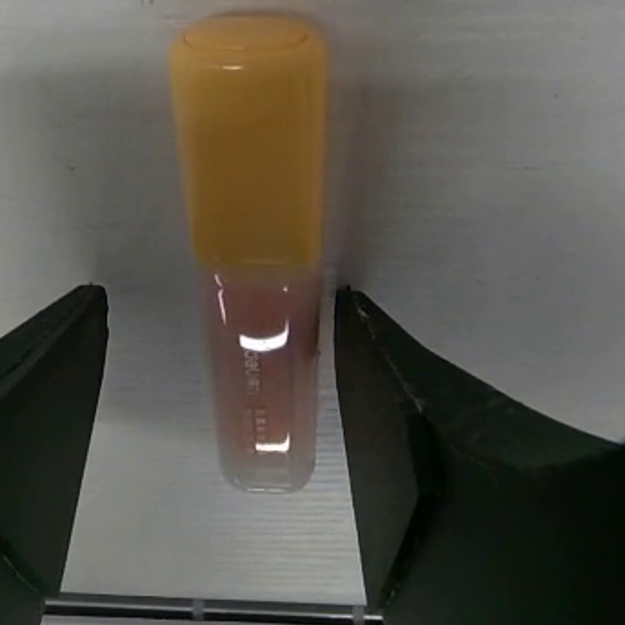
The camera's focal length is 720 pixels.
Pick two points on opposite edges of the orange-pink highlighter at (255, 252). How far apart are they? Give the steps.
Actual size ≈ 2.3 cm
Edge pixels: (195, 252), (320, 252)
Size in pixels = 320 - 195 = 125 px
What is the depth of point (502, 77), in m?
0.117
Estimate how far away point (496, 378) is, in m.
0.160
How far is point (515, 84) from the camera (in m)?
0.118
